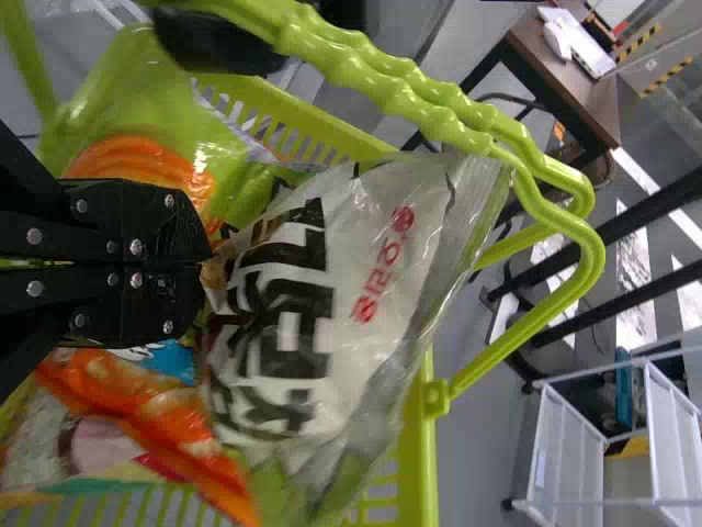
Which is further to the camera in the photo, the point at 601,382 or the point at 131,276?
the point at 601,382

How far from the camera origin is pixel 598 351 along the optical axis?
2292 mm

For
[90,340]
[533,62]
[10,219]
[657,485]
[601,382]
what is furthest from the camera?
[601,382]

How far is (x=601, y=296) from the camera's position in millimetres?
2646

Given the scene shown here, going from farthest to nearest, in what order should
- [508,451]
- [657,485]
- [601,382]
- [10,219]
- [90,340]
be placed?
1. [601,382]
2. [508,451]
3. [657,485]
4. [90,340]
5. [10,219]

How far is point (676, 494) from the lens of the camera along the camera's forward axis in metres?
1.241

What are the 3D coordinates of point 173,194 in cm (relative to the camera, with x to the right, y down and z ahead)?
(-6.3, -2.3, 14.9)

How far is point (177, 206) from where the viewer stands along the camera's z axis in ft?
0.493

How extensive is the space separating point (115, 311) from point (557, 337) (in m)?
2.057

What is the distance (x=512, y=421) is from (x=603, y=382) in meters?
0.736

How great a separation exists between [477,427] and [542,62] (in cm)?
126.4

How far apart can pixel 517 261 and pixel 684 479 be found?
1.197 meters

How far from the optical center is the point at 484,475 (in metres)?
1.513

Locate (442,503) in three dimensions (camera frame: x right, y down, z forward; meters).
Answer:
(0.278, 0.779, 1.376)

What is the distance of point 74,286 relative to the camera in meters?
0.108

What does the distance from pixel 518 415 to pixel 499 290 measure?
55.7 cm

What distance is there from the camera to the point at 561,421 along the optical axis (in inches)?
68.23

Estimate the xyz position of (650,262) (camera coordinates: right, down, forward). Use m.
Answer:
(2.308, 0.016, 3.350)

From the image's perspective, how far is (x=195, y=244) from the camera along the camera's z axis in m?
0.160

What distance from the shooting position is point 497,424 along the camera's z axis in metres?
1.672

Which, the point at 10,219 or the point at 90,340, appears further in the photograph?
the point at 90,340

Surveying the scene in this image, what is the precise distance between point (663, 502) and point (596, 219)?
2397 millimetres

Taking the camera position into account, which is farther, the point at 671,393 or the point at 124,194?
the point at 671,393
